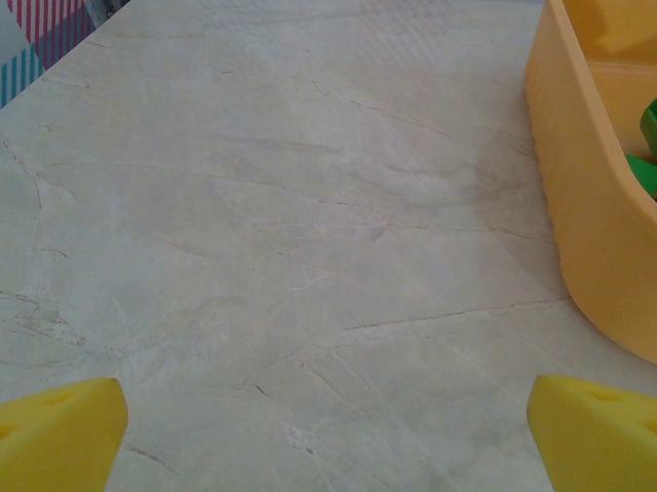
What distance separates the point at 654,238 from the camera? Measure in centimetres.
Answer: Roughly 11.4 cm.
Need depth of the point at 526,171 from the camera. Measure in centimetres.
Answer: Roughly 21.7 cm.
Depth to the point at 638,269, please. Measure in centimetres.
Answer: Roughly 12.6 cm.
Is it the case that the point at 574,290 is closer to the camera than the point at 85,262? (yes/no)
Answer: Yes.
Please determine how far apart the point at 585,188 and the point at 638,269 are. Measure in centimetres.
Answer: Roughly 3.4 cm.
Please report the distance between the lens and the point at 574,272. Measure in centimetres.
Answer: Roughly 15.9 cm.
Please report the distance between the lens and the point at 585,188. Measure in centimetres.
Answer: Roughly 14.5 cm.
